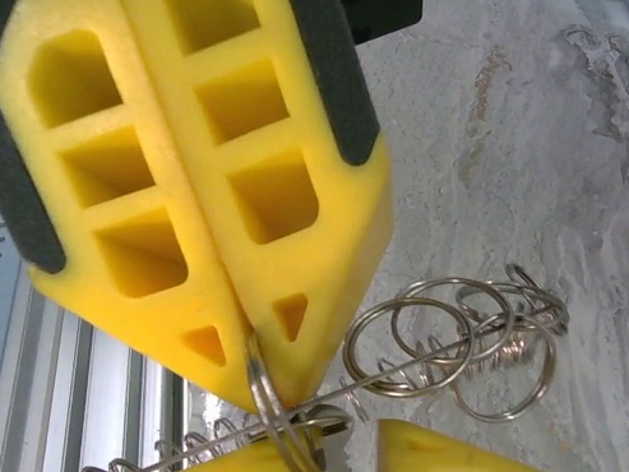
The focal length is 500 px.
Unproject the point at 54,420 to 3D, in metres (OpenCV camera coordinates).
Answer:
(-0.130, 0.092, 0.252)

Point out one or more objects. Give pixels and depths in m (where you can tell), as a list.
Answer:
- grey marbled table (599, 143): 0.290 m
- spring (465, 341)
- keyring (276, 421)

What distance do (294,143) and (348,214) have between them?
0.01 meters

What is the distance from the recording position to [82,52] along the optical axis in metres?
0.07

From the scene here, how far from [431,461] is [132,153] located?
0.06 metres

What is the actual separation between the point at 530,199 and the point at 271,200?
0.24 meters

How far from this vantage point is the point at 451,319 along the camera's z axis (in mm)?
248

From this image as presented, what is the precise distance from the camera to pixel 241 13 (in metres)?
0.07

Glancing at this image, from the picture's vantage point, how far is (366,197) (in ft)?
0.21

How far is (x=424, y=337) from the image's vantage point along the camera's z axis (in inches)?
9.66

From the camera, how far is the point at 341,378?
23.8cm

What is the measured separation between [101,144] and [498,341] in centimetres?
21.7

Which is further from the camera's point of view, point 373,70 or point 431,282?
point 373,70

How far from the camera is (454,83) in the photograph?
0.33 metres

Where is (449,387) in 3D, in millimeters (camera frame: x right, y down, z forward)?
(64, 72, 230)

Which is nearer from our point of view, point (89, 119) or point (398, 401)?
point (89, 119)

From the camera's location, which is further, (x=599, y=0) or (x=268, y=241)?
(x=599, y=0)

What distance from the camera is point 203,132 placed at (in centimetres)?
6.5
